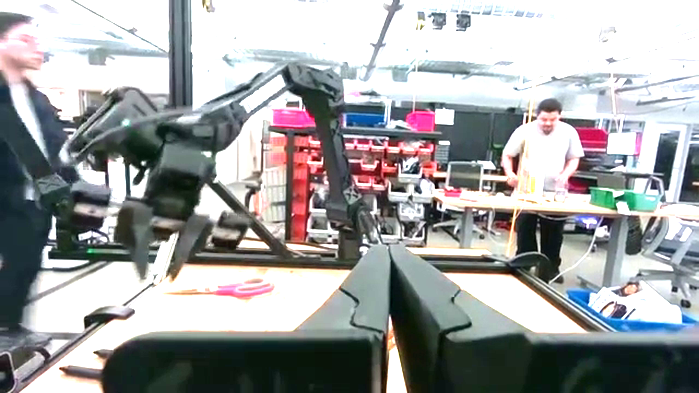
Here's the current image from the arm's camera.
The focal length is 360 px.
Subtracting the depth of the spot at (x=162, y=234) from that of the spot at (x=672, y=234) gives 2.371 m.
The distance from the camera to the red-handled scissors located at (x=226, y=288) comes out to 0.625 m.
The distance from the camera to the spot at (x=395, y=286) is 0.086 m.
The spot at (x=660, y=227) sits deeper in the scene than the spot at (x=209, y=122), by 2.356 m.
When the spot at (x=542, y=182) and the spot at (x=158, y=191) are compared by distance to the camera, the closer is the spot at (x=158, y=191).
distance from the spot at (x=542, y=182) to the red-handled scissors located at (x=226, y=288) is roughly 2.754 m
